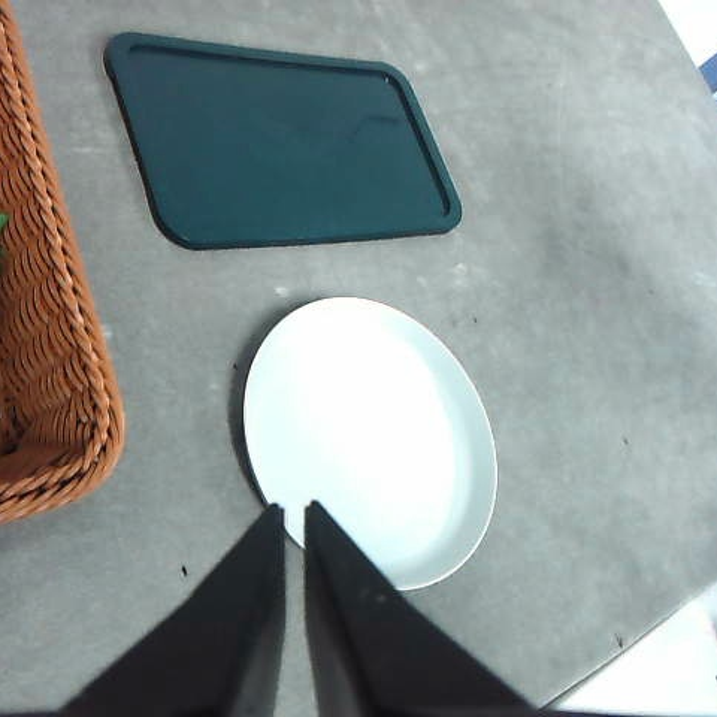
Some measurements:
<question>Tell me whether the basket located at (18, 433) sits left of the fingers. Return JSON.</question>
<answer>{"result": true}</answer>
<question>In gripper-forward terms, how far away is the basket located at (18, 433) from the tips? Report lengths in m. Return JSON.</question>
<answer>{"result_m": 0.194}</answer>
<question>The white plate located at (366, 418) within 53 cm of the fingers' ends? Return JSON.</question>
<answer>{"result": true}</answer>
